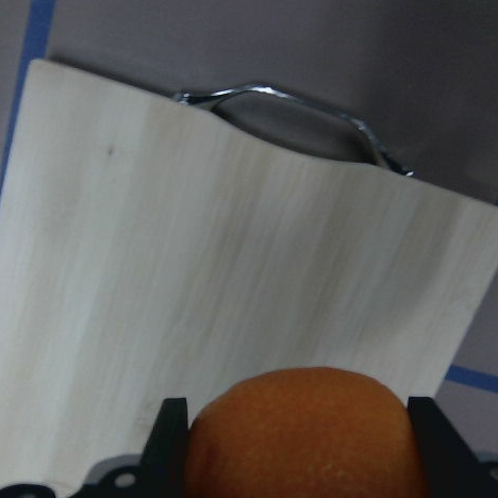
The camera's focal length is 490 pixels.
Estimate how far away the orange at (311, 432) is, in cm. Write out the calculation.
Physical size ≈ 6.4 cm
Edges: (191, 432), (412, 432)
Size in the image = 412 − 191 = 221 px
Depth = focal length × physical size / size in the image = 490 × 6.4 / 221 = 14.2 cm
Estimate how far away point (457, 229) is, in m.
0.25
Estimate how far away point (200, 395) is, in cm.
26.5
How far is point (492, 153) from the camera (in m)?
0.24
